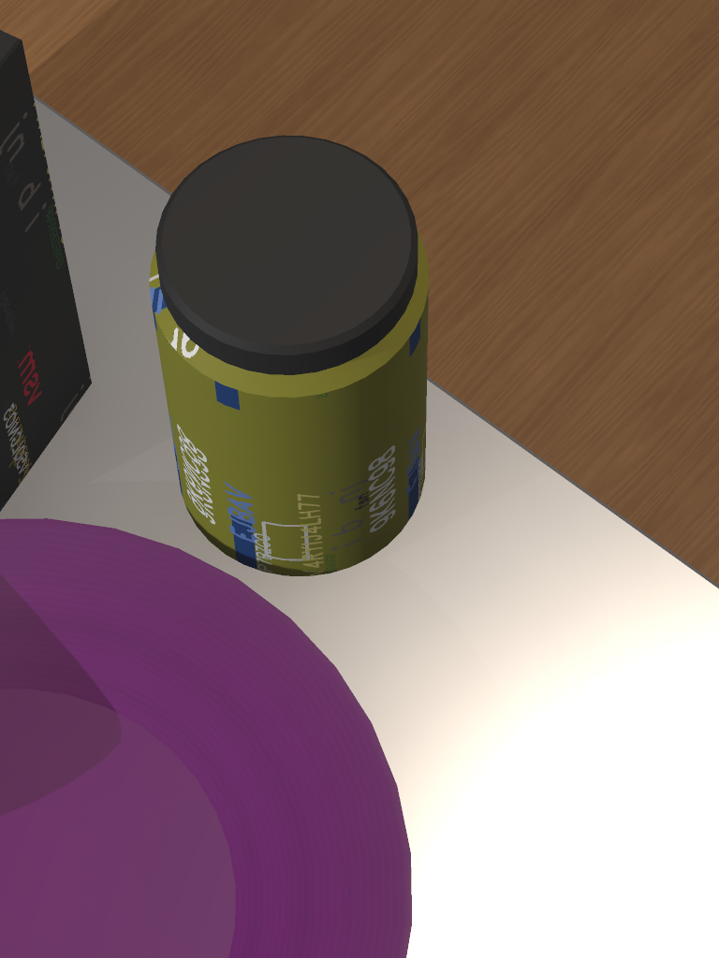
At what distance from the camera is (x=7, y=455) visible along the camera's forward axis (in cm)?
85.1

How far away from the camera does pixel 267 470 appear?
788 mm

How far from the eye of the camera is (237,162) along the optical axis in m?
0.762

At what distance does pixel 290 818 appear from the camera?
805 millimetres

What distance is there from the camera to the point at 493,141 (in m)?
1.790

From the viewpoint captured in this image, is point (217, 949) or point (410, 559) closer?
point (217, 949)

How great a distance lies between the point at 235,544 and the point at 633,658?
13.3 cm

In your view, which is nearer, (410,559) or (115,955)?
(115,955)

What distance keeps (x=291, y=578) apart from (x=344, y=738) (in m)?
0.068

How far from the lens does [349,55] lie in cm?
182.6

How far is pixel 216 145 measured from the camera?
1791mm

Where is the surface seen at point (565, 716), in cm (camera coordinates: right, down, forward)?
(6.6, 7.5, 83.1)

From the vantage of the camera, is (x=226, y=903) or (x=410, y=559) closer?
(x=226, y=903)

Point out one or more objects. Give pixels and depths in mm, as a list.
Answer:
- jar [294, 353]: 733 mm

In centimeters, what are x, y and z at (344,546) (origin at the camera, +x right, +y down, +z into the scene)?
(-0.5, 2.2, 83.6)

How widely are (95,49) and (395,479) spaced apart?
1.073 m

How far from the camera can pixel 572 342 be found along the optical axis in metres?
1.712

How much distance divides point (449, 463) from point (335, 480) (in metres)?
0.088
